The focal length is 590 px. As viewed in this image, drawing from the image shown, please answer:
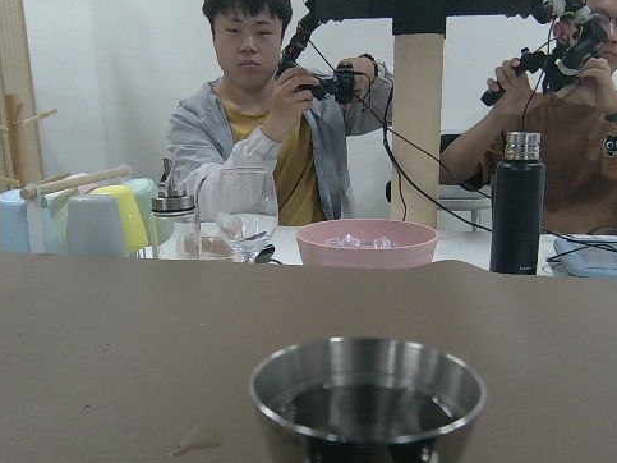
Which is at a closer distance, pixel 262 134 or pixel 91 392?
pixel 91 392

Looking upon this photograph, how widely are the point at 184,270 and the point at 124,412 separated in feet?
0.956

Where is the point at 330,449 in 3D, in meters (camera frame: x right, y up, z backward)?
(0.004, -0.037, -0.099)

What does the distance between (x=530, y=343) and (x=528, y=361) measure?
32 mm

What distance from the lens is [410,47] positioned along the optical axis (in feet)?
3.710

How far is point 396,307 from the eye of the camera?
0.500m

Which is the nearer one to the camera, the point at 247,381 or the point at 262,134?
the point at 247,381

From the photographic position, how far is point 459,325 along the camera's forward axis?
1.504ft

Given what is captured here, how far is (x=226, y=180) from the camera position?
2.290 feet

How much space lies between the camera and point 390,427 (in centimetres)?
13.3

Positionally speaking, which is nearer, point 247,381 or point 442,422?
point 442,422

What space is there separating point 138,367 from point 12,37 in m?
1.936

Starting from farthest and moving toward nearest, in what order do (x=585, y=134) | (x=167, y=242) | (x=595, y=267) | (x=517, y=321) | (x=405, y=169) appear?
(x=585, y=134) → (x=405, y=169) → (x=595, y=267) → (x=167, y=242) → (x=517, y=321)

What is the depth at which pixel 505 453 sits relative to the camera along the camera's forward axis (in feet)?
0.949

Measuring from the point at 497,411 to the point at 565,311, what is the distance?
189 millimetres

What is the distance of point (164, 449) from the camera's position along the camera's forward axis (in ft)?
0.982

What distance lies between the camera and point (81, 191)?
32.75 inches

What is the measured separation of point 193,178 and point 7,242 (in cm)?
55.9

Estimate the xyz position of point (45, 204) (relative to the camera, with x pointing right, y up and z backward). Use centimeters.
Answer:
(-32.8, 3.4, -75.1)

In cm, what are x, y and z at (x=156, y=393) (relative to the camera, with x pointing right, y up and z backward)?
(-9.2, -9.8, -35.8)

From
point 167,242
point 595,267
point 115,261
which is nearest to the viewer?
point 115,261

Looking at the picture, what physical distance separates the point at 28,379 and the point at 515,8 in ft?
3.356

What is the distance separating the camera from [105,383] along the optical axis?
0.372 m
